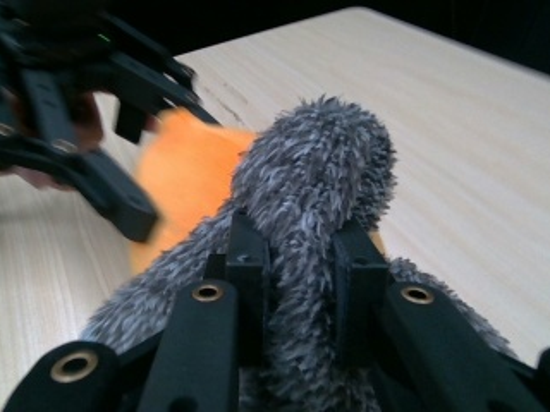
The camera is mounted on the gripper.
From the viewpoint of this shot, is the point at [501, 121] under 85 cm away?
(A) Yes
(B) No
A
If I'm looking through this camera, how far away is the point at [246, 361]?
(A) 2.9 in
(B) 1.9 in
A
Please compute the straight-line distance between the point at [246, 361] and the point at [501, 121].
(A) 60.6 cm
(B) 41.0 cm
B
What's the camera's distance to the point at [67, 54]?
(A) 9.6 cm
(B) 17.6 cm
B
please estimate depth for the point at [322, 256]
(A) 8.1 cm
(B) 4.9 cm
A
